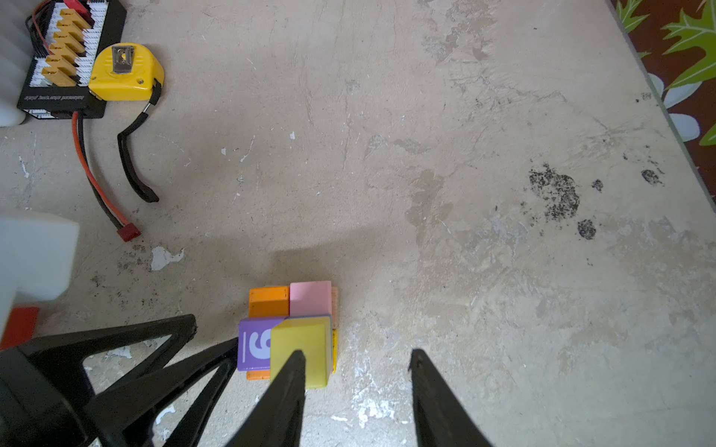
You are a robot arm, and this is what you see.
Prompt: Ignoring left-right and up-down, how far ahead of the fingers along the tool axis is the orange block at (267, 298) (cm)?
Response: 8.0 centimeters

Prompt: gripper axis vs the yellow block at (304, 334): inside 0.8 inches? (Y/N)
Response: N

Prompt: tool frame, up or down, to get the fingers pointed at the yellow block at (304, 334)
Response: down

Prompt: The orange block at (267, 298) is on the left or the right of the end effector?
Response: left

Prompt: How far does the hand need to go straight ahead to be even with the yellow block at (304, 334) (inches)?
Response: 1.4 inches

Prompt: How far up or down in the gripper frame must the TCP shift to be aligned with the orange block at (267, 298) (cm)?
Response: down 4.2 centimeters

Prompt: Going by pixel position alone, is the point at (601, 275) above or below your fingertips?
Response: above

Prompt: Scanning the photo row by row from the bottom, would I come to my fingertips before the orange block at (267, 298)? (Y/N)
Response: Y

